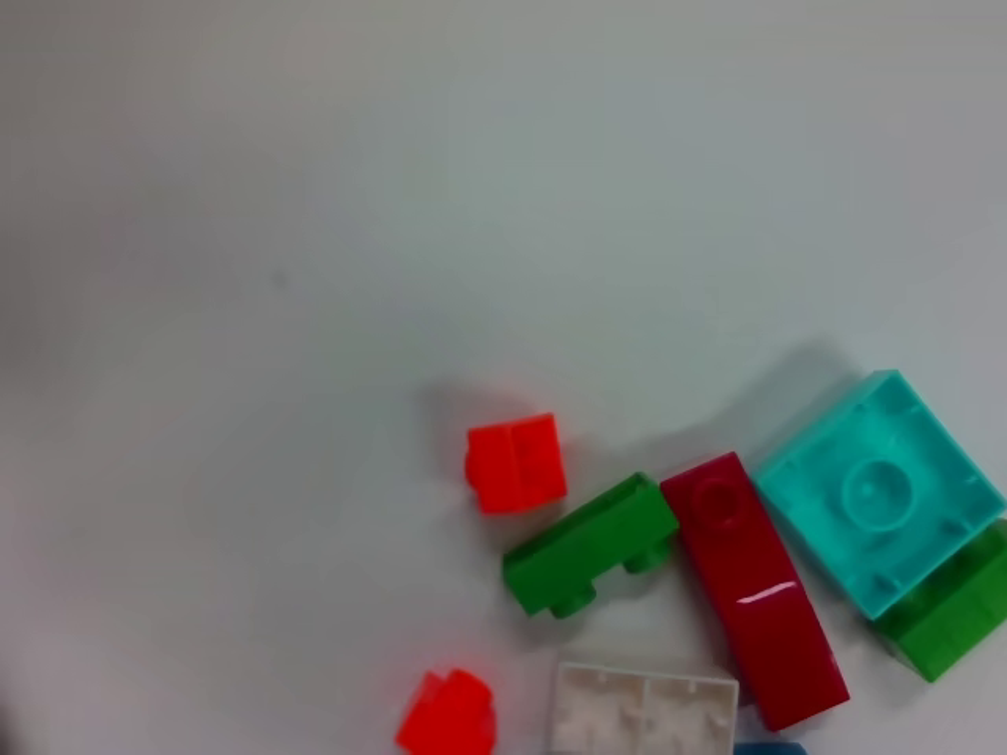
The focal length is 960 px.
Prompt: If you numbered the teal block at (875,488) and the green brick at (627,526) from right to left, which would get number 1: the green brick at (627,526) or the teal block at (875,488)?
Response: The teal block.

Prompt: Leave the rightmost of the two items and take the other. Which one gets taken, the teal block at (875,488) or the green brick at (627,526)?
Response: The green brick.

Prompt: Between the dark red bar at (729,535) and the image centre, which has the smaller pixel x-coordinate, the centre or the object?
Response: The centre.

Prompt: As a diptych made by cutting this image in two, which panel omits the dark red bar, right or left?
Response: Left.

